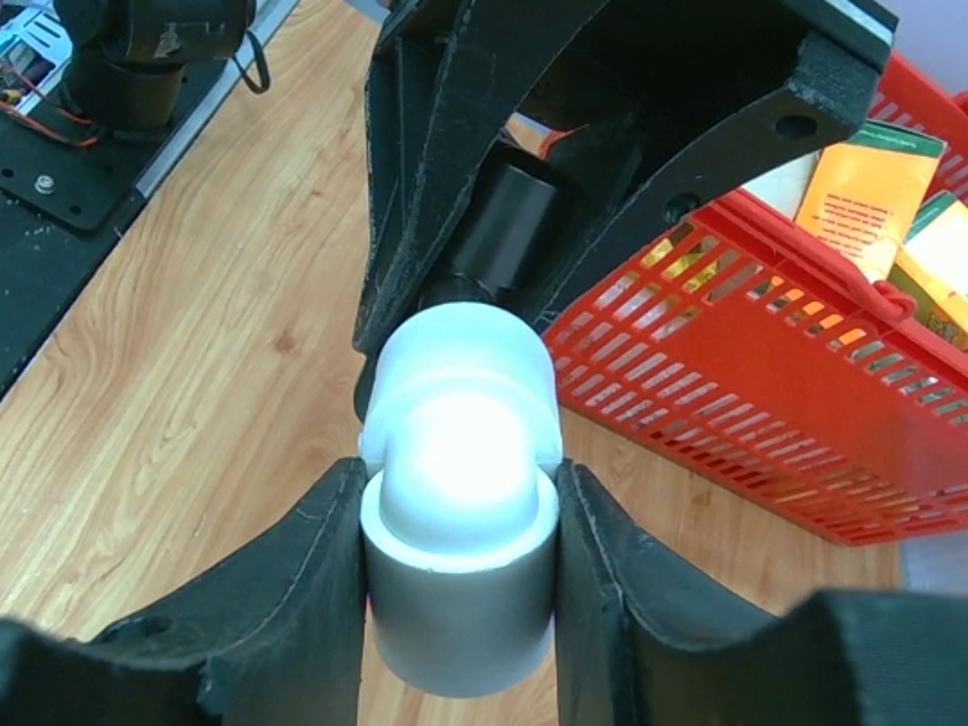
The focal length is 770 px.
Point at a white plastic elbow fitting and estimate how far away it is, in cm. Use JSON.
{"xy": [464, 426], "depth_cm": 12.8}
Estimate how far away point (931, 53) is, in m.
0.628
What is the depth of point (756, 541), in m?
0.629
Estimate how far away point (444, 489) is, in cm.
12.0
